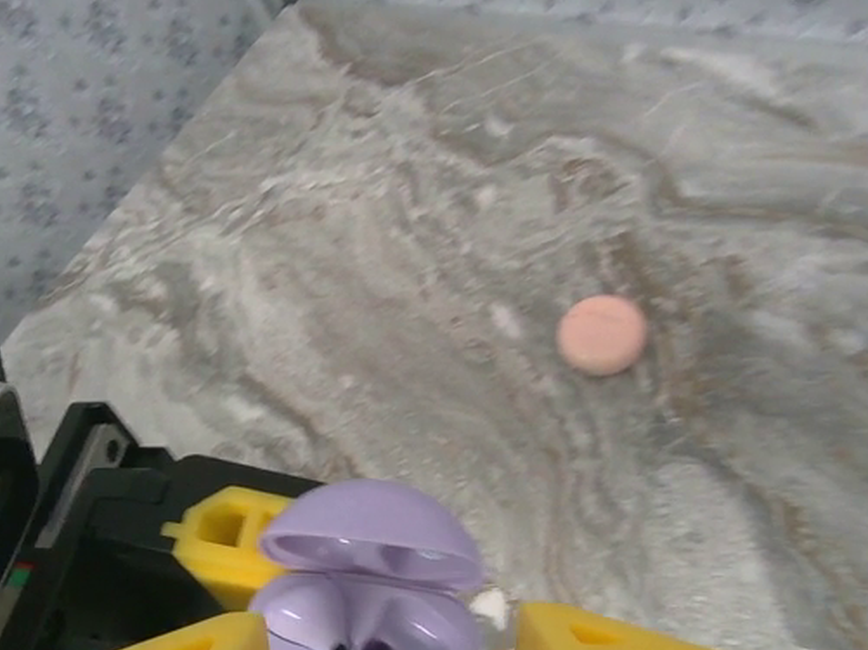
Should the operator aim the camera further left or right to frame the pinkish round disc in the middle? Right
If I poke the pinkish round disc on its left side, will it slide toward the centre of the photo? No
